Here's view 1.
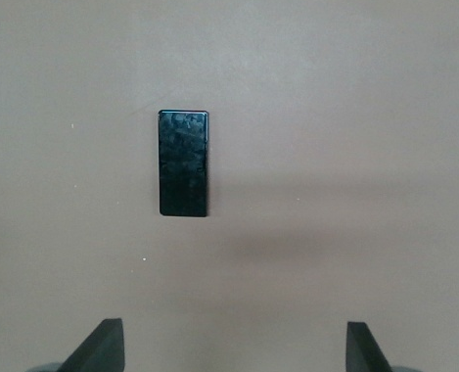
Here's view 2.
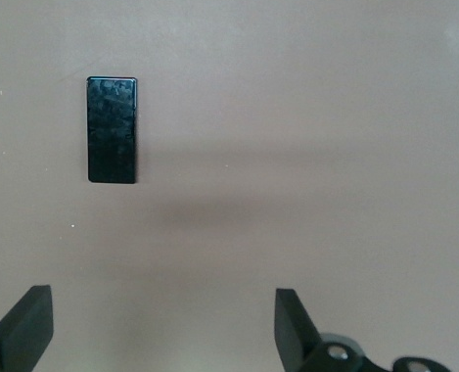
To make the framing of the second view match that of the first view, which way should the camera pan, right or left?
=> Left.
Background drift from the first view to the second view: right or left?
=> Left.
